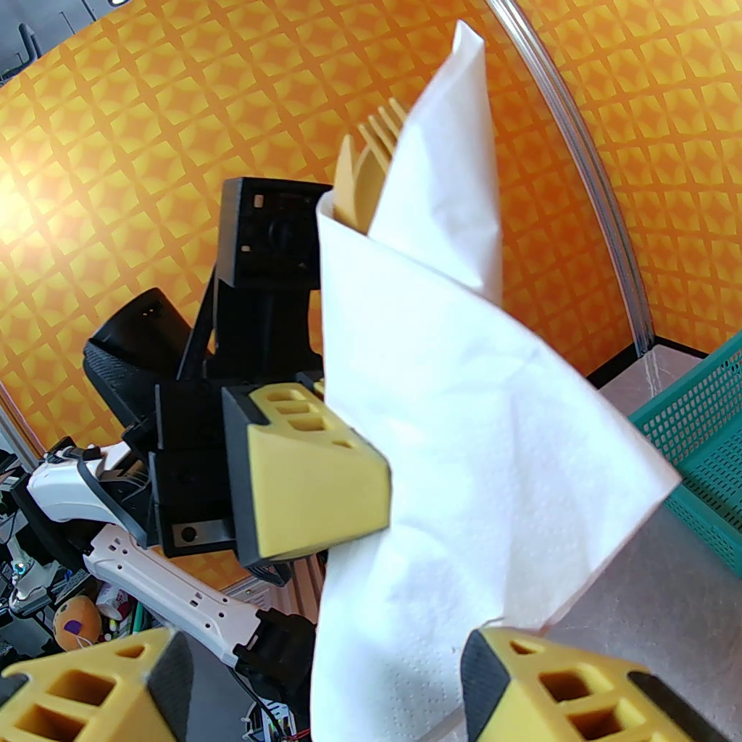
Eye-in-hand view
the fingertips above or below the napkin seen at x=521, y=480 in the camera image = below
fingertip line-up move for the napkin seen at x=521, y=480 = 3.4 cm right; 3.5 cm up
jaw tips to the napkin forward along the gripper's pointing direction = 0.7 cm
